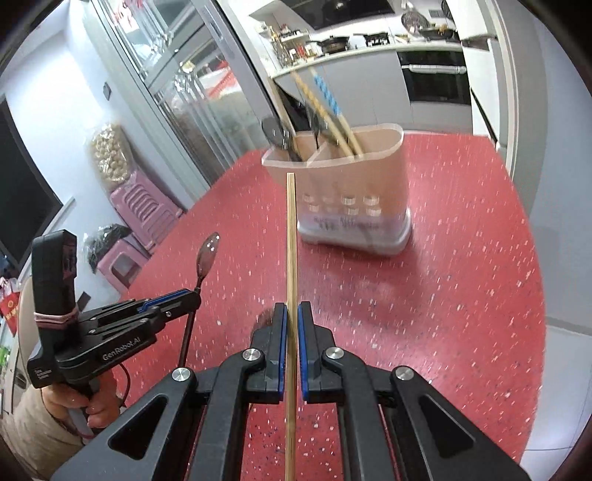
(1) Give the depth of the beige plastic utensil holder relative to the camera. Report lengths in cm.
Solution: roughly 18.3 centimetres
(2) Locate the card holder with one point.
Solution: not in the image
